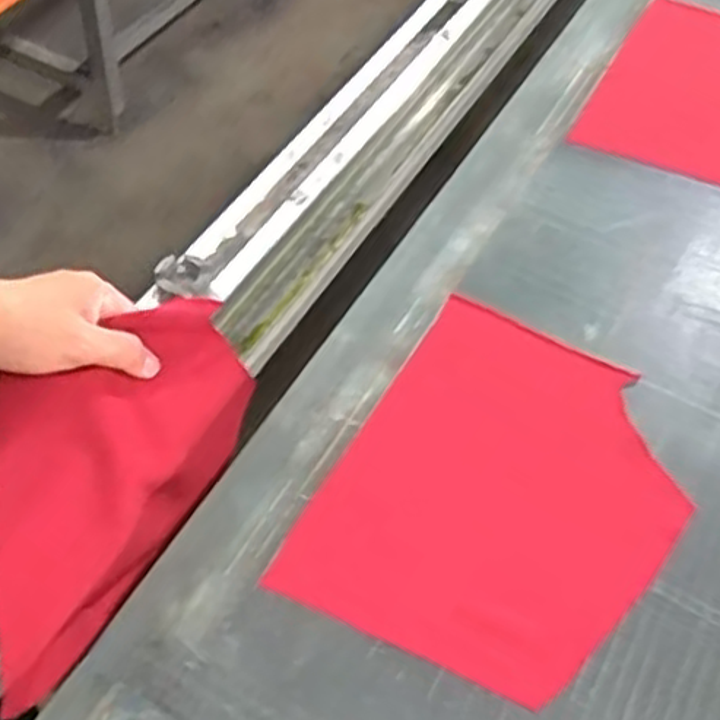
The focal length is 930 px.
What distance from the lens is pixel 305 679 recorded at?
54.6 centimetres

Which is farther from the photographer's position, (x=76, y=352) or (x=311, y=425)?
(x=311, y=425)

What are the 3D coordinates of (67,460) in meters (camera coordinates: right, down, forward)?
(-0.186, 0.063, 0.582)

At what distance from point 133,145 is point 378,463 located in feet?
5.00

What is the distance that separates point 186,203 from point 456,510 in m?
1.39

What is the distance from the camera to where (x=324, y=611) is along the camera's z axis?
22.54 inches

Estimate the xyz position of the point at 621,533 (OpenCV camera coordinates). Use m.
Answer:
(0.166, 0.111, 0.621)

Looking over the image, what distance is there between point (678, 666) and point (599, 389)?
0.653 ft

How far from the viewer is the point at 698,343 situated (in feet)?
2.40

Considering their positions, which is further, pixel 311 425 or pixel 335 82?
pixel 335 82

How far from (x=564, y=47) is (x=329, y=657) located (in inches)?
27.98

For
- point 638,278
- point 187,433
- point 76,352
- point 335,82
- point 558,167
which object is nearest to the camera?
point 76,352

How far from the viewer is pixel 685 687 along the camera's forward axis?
22.43 inches

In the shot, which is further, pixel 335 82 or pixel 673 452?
pixel 335 82

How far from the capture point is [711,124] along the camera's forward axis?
1.08 m

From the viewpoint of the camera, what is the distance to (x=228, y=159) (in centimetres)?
193.2

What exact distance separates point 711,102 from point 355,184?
0.51m

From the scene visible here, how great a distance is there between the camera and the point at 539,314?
2.407 feet

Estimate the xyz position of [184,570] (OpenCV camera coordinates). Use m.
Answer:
(-0.111, 0.130, 0.582)

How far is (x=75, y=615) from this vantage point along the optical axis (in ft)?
1.94

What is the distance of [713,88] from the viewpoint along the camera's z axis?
1.06 metres

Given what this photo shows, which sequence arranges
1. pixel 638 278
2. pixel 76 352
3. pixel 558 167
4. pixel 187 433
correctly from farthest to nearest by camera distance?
pixel 558 167
pixel 638 278
pixel 187 433
pixel 76 352

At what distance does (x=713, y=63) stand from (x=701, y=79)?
2.4 cm
